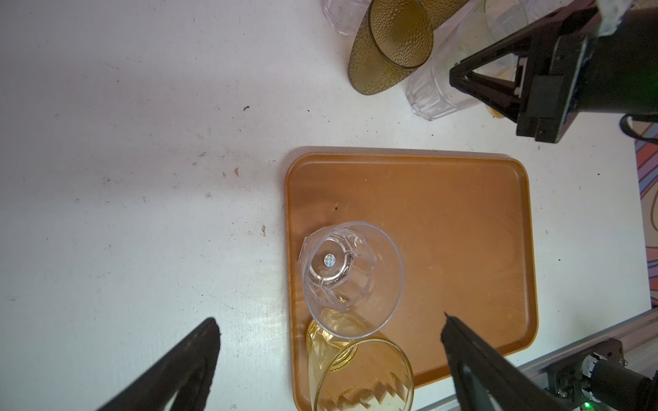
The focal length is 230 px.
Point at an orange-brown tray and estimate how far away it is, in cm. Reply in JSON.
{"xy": [451, 206], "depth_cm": 32.4}
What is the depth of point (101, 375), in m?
0.199
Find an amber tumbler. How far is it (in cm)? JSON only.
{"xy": [394, 41], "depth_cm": 21.8}
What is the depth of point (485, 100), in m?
0.217
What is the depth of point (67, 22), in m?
0.203
